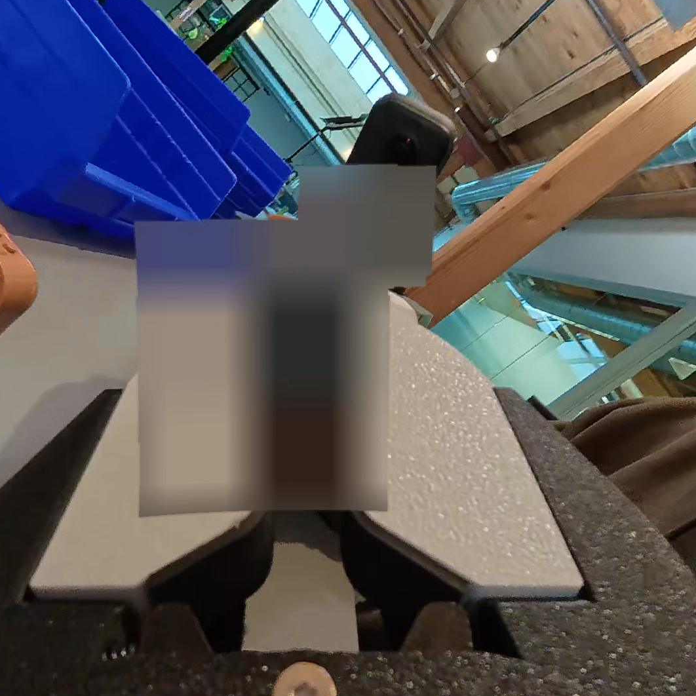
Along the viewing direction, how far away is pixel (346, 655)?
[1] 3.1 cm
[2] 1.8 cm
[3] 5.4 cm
[3]
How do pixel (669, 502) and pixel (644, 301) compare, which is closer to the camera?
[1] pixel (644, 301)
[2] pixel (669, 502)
[2]
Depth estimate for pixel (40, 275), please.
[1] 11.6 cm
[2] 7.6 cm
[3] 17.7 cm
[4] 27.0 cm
[4]
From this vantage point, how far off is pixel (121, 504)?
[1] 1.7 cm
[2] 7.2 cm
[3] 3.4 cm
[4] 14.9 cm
[2]
